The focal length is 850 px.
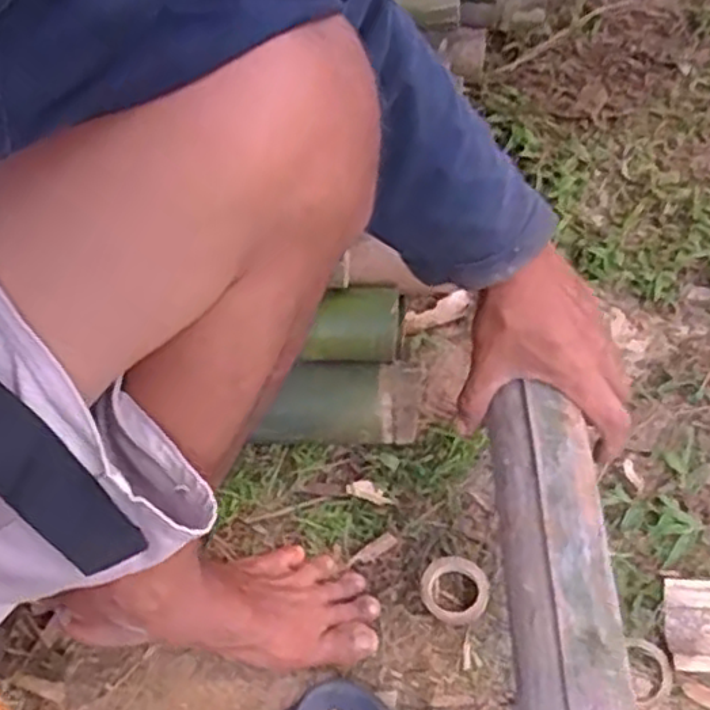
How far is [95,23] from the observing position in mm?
264

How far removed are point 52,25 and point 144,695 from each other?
0.547 metres

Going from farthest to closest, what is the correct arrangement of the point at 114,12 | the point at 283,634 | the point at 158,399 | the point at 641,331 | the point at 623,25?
the point at 623,25 > the point at 641,331 > the point at 283,634 > the point at 158,399 > the point at 114,12

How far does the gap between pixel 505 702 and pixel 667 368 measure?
35.5cm

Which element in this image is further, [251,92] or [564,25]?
[564,25]

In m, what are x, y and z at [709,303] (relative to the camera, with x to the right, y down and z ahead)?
(0.348, -0.050, 0.837)

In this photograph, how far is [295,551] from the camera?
2.344 ft

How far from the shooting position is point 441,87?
1.518 ft

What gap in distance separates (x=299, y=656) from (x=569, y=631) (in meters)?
0.265

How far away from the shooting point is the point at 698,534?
0.715m

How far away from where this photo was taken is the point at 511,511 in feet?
1.755

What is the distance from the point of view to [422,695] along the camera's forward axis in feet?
2.151

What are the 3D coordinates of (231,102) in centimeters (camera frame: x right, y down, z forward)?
(-4.1, -8.5, 28.8)

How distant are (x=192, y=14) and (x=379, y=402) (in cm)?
48.9

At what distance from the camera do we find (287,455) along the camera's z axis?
766 millimetres

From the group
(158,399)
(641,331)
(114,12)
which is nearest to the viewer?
(114,12)

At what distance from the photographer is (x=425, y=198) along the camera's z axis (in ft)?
1.637

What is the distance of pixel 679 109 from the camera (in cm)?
96.4

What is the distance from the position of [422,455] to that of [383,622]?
0.504ft

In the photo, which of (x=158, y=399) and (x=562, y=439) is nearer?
(x=158, y=399)

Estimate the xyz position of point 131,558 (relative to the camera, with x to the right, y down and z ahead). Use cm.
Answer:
(-10.9, 9.9, 40.6)

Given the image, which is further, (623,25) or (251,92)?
(623,25)

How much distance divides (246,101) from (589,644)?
13.38 inches
